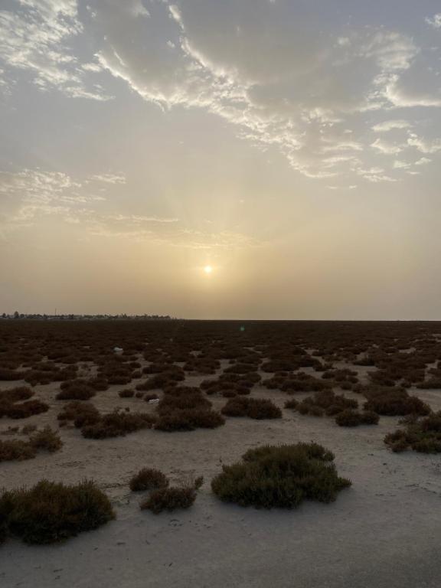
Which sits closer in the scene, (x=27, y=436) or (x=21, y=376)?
(x=27, y=436)

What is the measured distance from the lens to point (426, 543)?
225 inches

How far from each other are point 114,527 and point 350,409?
9372 millimetres

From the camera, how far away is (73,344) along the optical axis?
133 ft

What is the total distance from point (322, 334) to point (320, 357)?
27.7 meters

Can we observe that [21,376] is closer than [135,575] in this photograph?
No

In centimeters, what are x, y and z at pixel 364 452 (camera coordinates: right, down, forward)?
(352, 388, 998)

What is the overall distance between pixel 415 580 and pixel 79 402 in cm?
1266

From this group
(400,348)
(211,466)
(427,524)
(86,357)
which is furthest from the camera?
(400,348)

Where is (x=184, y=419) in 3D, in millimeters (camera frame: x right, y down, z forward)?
(-1085, 3814, 12469)

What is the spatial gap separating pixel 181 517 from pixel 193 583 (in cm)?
175

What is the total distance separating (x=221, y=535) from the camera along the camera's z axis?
6055 millimetres

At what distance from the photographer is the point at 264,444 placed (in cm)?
1079

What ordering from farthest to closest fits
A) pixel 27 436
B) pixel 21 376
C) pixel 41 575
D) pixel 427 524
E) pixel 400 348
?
1. pixel 400 348
2. pixel 21 376
3. pixel 27 436
4. pixel 427 524
5. pixel 41 575

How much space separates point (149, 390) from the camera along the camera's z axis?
18562mm

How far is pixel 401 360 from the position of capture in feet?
89.0

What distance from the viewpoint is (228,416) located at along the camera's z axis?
13922mm

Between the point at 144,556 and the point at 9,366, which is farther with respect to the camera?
the point at 9,366

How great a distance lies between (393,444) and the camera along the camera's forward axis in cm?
1023

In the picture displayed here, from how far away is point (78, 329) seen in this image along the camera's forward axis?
74.4 metres

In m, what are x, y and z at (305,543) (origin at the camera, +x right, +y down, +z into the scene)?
(1.20, 3.52, 5.77)

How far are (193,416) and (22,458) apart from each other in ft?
16.3

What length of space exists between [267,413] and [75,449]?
623cm
